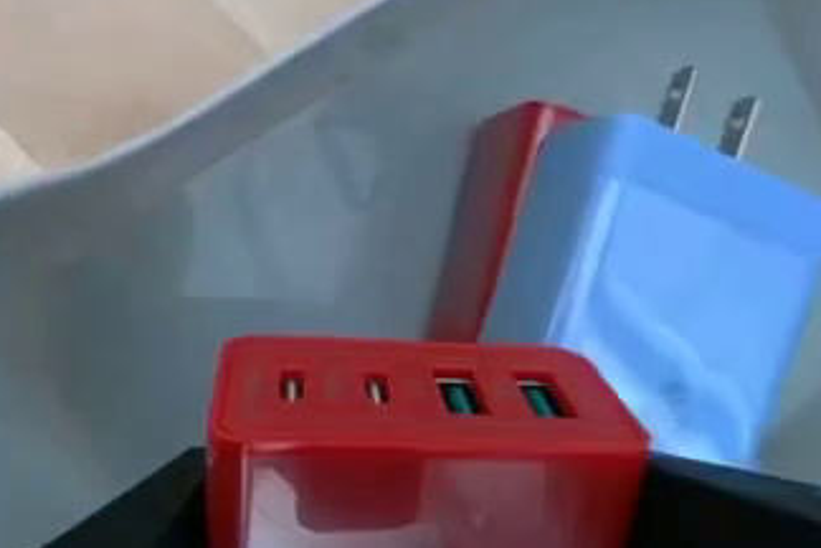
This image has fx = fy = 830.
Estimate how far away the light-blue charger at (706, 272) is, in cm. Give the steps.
Physical span ~ 4.8 cm
Edge pixels: (524, 203), (806, 310)
Span in pixels = sqrt((806 - 524)**2 + (310 - 203)**2) = 302 px
Distance = focal length * physical span / span in pixels = 830 * 4.8 / 302 = 13.2 cm
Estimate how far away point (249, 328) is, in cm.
16.9
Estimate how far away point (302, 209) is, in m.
0.168
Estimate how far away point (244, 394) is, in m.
0.088
